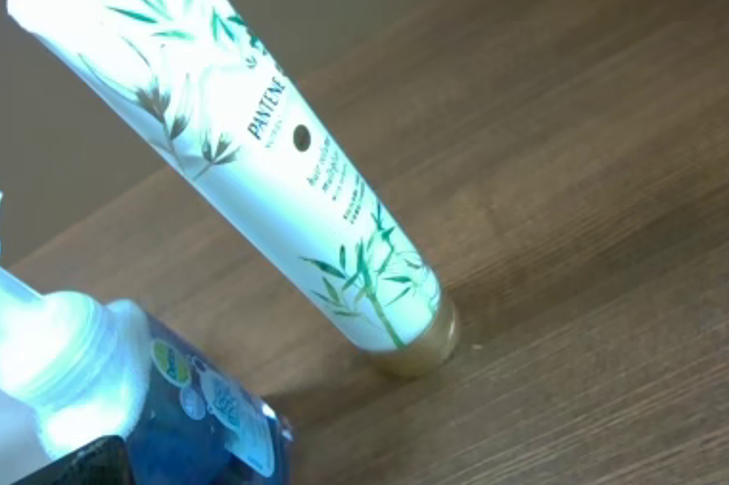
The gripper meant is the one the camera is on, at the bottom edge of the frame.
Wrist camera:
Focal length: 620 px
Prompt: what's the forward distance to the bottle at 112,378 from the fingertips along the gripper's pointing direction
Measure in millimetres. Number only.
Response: 110

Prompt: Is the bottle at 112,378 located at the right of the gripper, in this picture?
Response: Nope.

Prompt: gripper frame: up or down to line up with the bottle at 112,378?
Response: down

